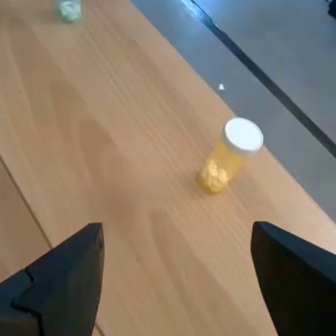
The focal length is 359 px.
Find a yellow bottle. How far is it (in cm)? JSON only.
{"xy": [228, 153], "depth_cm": 23.7}
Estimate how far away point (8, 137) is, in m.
0.266
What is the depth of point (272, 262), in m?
0.091
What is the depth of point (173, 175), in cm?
28.4
